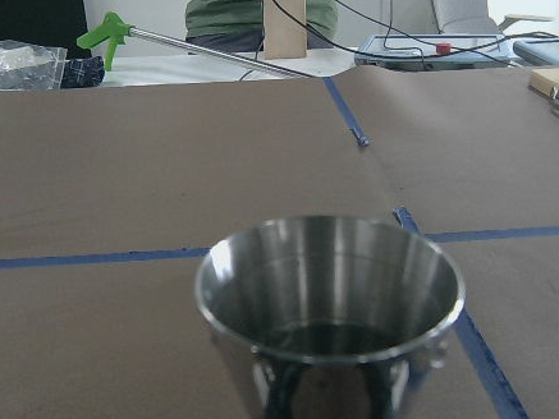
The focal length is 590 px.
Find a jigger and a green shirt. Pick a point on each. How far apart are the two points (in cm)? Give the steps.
Jigger: at (330, 311), depth ≈ 12.7 cm
Green shirt: at (225, 7), depth ≈ 156.4 cm
Difference across the image ≈ 48.8 cm
Depth difference = 156.4 - 12.7 = 143.7 cm
Total distance = sqrt(difference across the image^2 + depth difference^2) = sqrt(48.8^2 + 143.7^2) = 151.8 cm
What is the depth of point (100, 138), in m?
0.534
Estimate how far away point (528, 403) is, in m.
0.229
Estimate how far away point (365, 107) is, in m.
0.592
